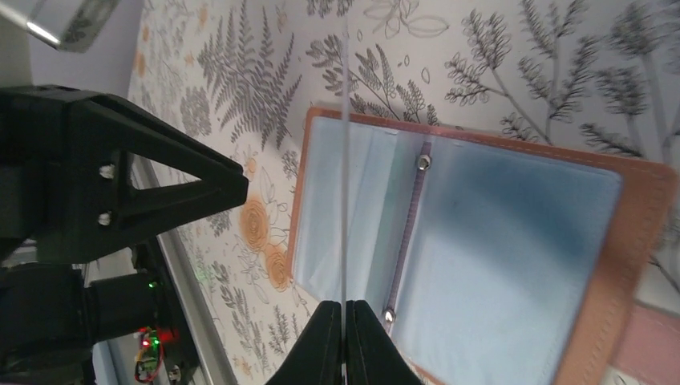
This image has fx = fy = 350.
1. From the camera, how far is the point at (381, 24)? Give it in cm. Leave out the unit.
16.3
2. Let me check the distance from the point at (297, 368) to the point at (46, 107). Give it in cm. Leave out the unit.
13.4
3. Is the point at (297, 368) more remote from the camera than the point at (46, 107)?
no
